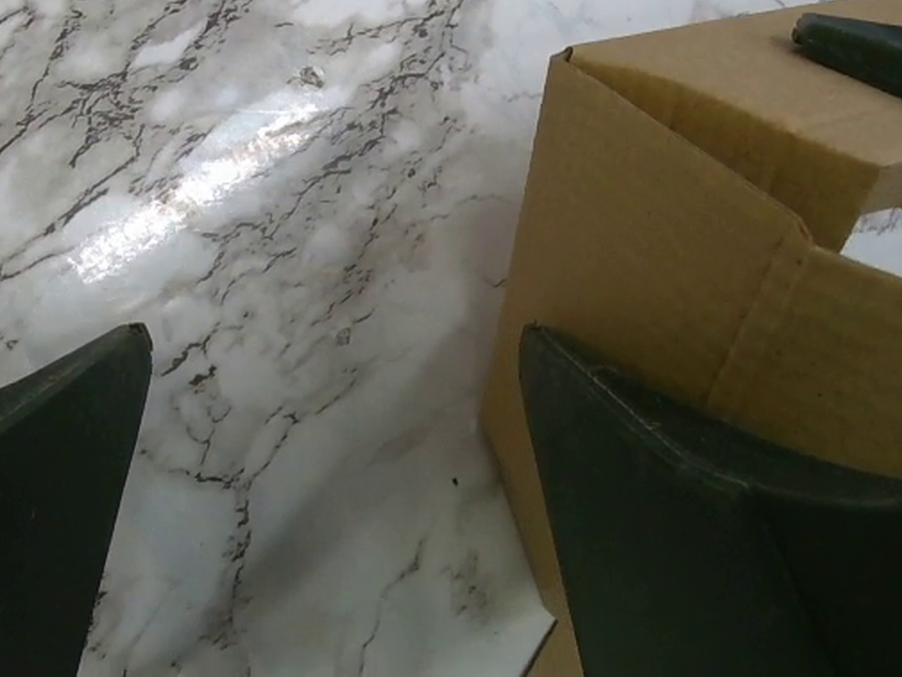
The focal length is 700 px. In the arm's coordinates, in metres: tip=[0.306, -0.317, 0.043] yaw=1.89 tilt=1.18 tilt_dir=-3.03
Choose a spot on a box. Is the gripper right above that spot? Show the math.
Box: at (709, 165)
Spot straight below the gripper: (288, 356)
Gap right in the picture ≈ 0.027 m
Gap up in the picture ≈ 0.019 m
Picture right, in the arm's axes = (cos(yaw), sin(yaw)) = (cos(1.89), sin(1.89)) = (-0.314, 0.949)
Picture up, in the arm's axes = (-sin(yaw), cos(yaw)) = (-0.949, -0.314)
Move = gap right × picture right + gap up × picture up = 0.027 × (-0.314, 0.949) + 0.019 × (-0.949, -0.314) = (-0.027, 0.020) m
Target = tip + move = (0.306, -0.317) + (-0.027, 0.020) = (0.279, -0.297) m
Length of the move = √((-0.027)² + 0.020²) = 0.034 m
Lined up (within 0.02 m)? 0.034 ≥ 0.02, so no
